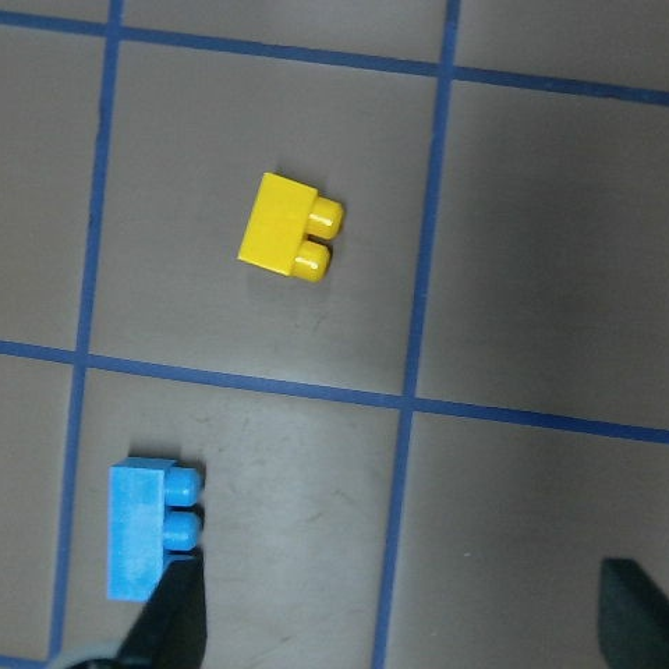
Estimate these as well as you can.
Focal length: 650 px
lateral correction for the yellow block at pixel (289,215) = left
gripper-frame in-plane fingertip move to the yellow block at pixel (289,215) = 6.0 cm left; 10.8 cm up
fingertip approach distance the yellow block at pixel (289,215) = 29.1 cm
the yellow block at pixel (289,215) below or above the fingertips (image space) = above
